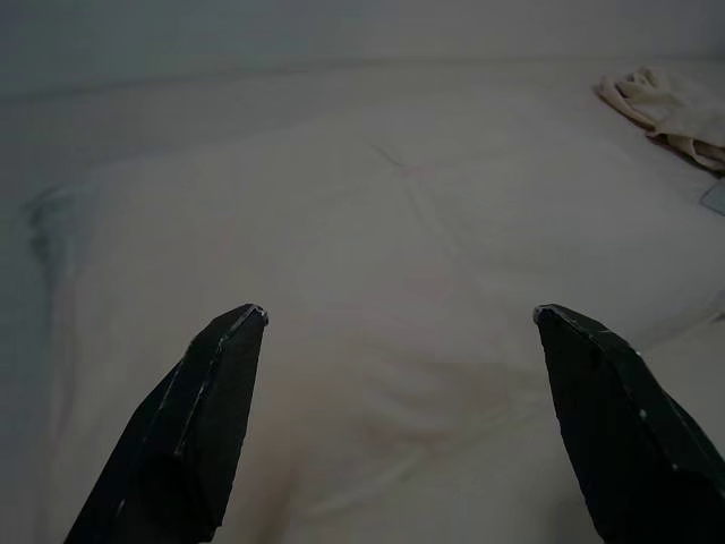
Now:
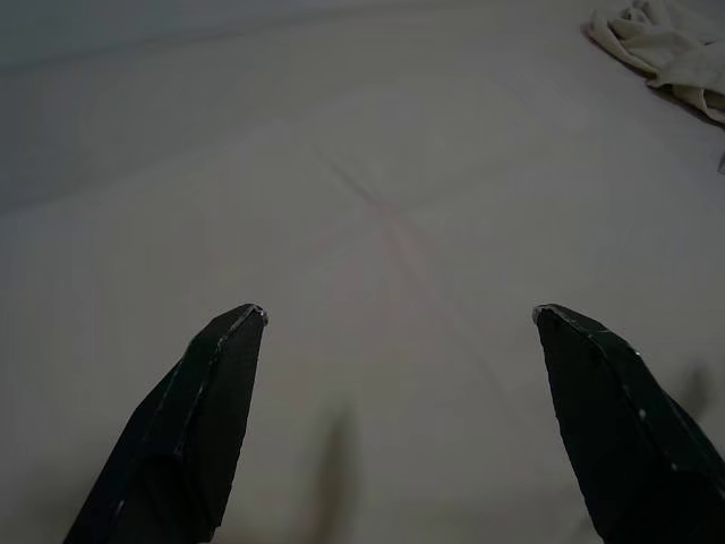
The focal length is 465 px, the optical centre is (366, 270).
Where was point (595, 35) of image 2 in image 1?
[604, 94]
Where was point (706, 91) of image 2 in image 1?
[695, 140]
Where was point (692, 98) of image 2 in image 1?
[684, 146]
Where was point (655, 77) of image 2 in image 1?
[653, 129]
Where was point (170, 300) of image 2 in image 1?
[244, 212]
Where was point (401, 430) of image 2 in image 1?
[394, 301]
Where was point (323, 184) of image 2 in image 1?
[357, 155]
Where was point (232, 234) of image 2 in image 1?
[290, 178]
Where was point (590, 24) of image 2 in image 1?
[600, 86]
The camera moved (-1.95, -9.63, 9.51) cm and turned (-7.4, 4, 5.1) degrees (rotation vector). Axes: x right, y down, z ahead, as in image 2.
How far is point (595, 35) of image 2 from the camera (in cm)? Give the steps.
In image 1: (604, 94)
Lens distortion: small
Without the rotation = (604, 94) rotated by (7.4, -4, -5.1) degrees = (558, 8)
Disparity in x = 558 - 595 = -37 px
Pixels from centre = 558 - 366 = 192 px
Depth = (focal length * move right - pixels from centre * move ahead) / disparity = (465 * (-1.95) - 192 * 9.51) / (-37) = (-906.75 - 1825.92) / (-37) = -2732.67 / (-37) = 73.9 cm
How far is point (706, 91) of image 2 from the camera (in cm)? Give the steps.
In image 1: (695, 140)
Lens distortion: small
Without the rotation = (695, 140) rotated by (7.4, -4, -5.1) degrees = (648, 52)
Disparity in x = 648 - 706 = -58 px
Pixels from centre = 648 - 366 = 282 px
Depth = (focal length * move right - pixels from centre * move ahead) / disparity = (465 * (-1.95) - 282 * 9.51) / (-58) = (-906.75 - 2681.82) / (-58) = -3588.57 / (-58) = 61.9 cm
